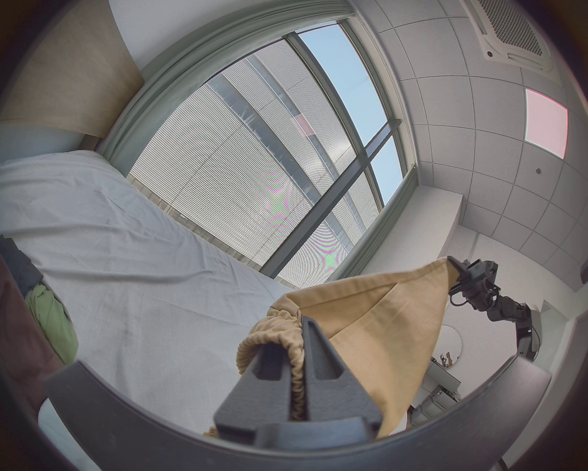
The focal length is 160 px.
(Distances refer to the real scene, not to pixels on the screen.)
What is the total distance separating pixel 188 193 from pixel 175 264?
0.64 metres

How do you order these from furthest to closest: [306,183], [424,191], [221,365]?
[424,191] > [306,183] > [221,365]

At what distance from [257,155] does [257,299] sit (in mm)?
1003

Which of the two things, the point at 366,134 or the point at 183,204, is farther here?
the point at 366,134

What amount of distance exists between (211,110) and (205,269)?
101.2cm

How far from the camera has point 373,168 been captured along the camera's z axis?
1.75 meters

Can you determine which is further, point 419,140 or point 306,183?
point 419,140

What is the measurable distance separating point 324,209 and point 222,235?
3.099ft

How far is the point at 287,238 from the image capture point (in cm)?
155.0

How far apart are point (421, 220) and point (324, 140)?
180.4cm

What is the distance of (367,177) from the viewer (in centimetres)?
174.3

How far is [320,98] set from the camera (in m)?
1.16

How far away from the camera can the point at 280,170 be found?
1.25 m

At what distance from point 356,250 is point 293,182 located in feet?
3.72

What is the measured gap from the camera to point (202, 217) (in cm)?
105.8

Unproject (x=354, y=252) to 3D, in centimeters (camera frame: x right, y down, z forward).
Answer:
(75.1, 19.7, 184.8)

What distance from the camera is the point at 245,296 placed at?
0.74m

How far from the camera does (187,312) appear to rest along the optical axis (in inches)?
14.95

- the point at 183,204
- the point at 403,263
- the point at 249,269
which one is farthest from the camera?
the point at 403,263

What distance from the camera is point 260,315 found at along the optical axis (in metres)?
0.69

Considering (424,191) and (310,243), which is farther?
(424,191)

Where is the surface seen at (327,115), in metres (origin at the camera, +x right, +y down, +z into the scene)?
(0.324, -1.141, 1.263)

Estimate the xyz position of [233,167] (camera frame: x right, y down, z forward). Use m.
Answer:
(-0.433, -0.494, 1.048)
